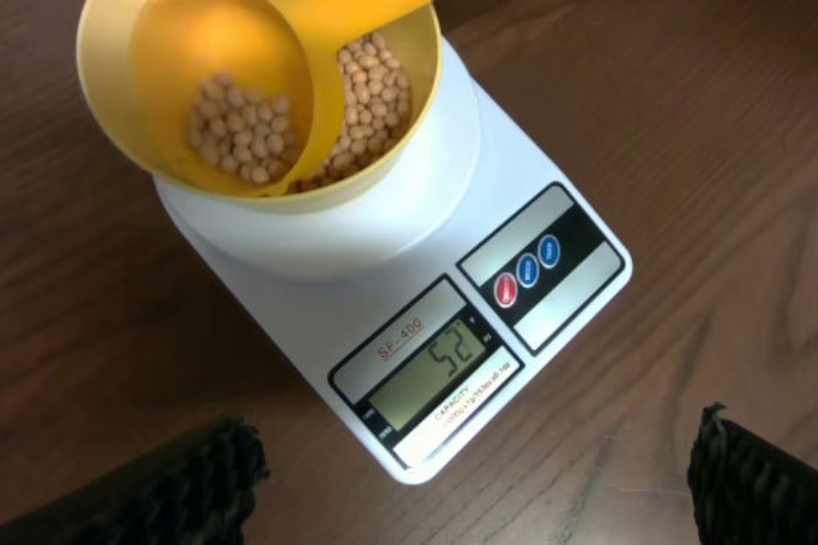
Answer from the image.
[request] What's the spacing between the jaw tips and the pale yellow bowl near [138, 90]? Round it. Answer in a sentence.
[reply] From the fingertips, the distance to the pale yellow bowl comes to 17 centimeters.
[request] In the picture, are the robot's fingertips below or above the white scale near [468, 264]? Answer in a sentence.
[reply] The robot's fingertips appear below the white scale near [468, 264] in the picture.
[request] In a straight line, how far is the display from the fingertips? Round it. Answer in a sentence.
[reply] The distance from the fingertips to the display is 12 centimeters.
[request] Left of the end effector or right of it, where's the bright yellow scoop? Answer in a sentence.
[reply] Relative to the gripper, the bright yellow scoop is on the left.
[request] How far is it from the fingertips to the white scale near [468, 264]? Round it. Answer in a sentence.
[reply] The gap between the jaw tips and the white scale is about 14 centimeters.
